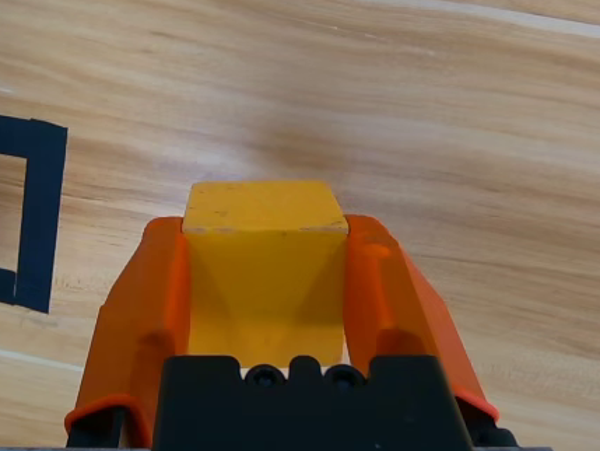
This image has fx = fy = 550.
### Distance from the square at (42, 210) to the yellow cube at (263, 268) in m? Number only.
0.185

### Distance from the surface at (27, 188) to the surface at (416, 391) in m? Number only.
0.250

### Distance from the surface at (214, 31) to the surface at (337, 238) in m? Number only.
0.158

